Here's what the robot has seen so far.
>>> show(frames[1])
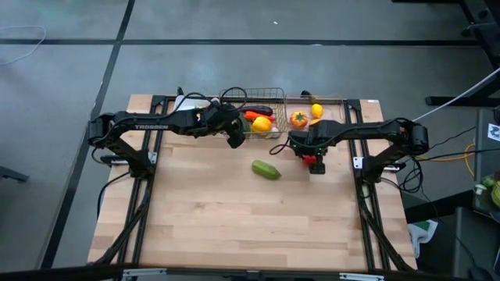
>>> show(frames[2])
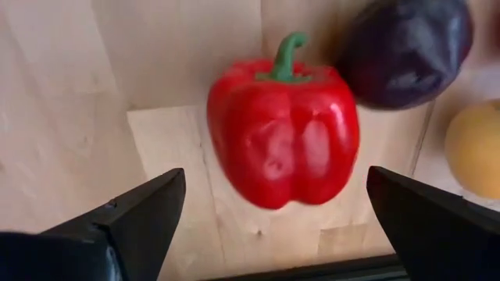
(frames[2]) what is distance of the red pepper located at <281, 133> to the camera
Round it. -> 11 centimetres
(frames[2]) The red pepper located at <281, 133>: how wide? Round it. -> 7 centimetres
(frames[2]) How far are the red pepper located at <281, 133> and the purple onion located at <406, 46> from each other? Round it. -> 8 centimetres
